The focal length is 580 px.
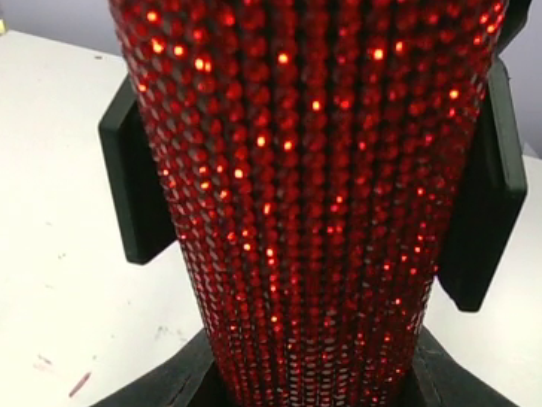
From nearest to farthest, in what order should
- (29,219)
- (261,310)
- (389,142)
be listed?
(389,142) → (261,310) → (29,219)

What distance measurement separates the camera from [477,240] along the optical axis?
8.1cm

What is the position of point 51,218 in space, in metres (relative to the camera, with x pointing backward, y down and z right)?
(-0.513, 0.014, -0.181)

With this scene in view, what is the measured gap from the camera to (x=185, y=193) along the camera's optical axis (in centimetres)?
7.2

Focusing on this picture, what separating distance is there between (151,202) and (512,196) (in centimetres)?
5.4

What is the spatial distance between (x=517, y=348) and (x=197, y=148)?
42.1cm

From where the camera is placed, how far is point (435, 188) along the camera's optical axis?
2.73 inches

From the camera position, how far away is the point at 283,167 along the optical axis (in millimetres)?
62

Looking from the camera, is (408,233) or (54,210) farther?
(54,210)

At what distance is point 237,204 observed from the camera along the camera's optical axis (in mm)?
68

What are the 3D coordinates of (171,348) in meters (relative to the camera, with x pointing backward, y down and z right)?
(-0.414, 0.102, -0.069)

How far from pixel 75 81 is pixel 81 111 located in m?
0.06

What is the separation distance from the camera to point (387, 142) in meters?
0.06

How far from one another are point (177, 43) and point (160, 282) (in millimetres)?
419

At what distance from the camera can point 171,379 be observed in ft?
0.33

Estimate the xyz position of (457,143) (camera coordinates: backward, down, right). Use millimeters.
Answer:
(-67, -7, 22)

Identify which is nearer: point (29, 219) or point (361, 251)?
point (361, 251)

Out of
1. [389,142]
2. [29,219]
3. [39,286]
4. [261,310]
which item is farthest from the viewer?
[29,219]

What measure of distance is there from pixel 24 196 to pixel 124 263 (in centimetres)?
12.3

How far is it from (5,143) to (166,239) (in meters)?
0.55

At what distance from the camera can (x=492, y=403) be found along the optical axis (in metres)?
0.08

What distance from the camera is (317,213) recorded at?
0.215 feet
